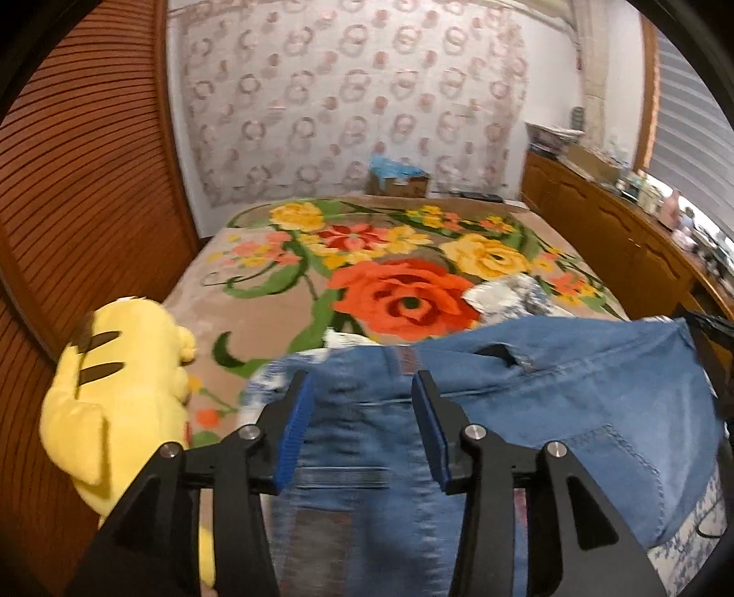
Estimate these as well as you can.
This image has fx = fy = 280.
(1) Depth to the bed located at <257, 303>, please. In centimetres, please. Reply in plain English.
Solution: The bed located at <257, 303> is at a depth of 64.0 cm.
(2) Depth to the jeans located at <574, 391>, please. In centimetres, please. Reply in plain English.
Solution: Along the camera's viewing axis, the jeans located at <574, 391> is 18.0 cm out.
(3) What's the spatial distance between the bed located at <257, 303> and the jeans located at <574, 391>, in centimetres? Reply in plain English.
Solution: A straight line from the bed located at <257, 303> to the jeans located at <574, 391> would be 63.4 cm long.
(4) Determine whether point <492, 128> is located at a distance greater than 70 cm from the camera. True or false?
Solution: true
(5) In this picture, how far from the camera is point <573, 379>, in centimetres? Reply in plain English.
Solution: The camera sees point <573, 379> at a depth of 18.7 cm.
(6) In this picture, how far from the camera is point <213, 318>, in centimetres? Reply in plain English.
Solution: Along the camera's viewing axis, point <213, 318> is 57.3 cm out.
